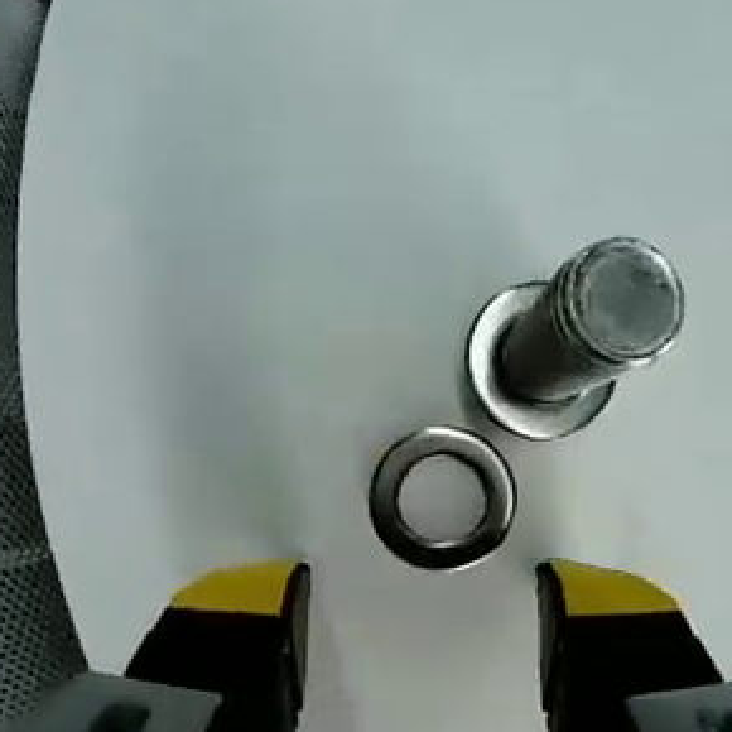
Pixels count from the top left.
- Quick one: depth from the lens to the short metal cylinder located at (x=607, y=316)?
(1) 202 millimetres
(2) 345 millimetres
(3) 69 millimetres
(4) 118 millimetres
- 3
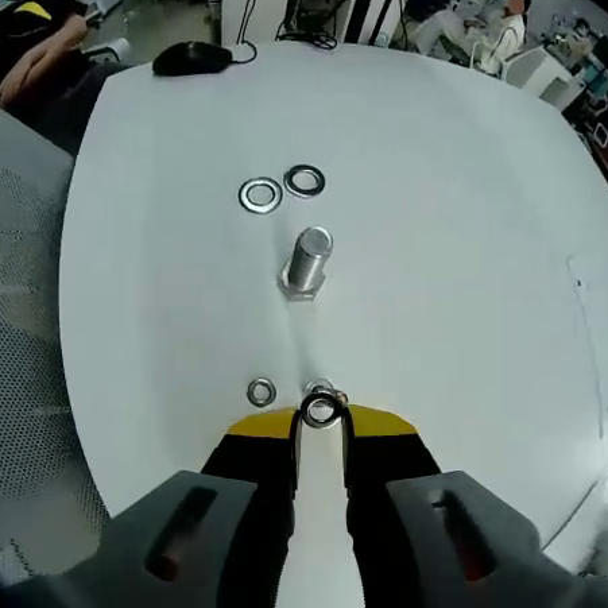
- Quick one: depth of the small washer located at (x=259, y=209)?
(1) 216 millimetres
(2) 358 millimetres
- 1
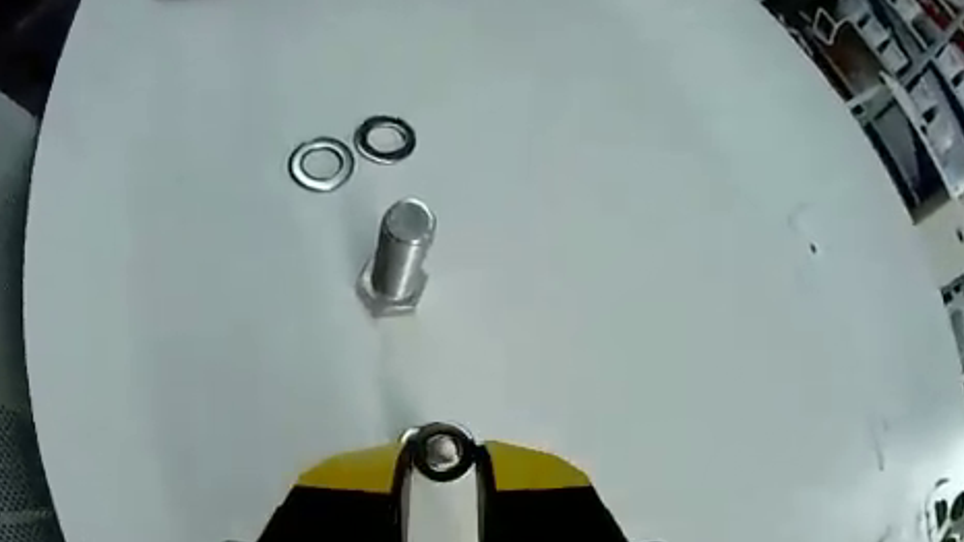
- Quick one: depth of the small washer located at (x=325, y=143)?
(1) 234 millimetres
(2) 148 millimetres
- 1
